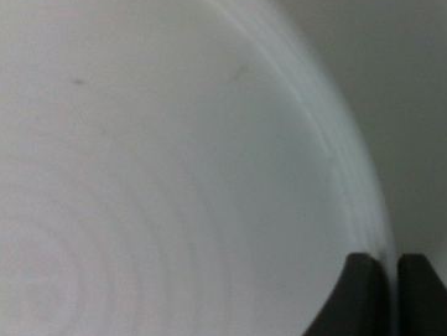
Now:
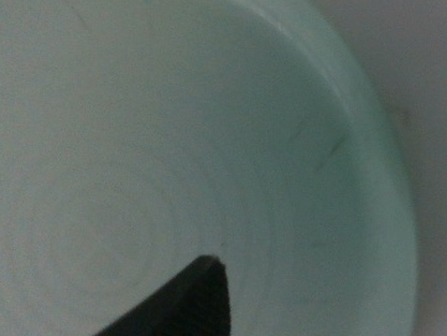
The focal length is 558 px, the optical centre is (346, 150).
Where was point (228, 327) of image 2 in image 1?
on the gripper
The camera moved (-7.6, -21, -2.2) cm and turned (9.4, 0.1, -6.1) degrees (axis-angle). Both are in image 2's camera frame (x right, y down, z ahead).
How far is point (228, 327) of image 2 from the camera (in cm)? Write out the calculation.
In image 1: it moves with the camera, so can't triangulate
Estimated depth ≈ 12.4 cm
